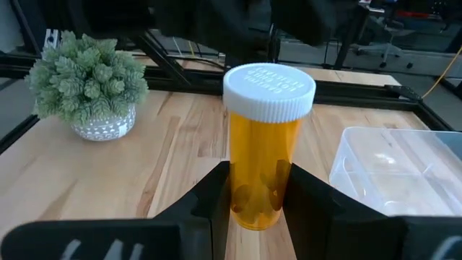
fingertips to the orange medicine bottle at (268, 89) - 4.9 centimeters
